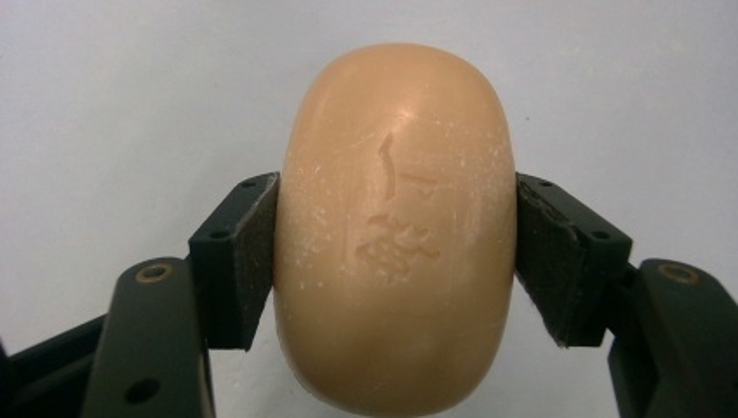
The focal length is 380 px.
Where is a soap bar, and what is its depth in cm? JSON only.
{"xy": [395, 230], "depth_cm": 7.9}
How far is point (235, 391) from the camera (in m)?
0.15
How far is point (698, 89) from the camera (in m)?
0.18
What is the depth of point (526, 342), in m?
0.16
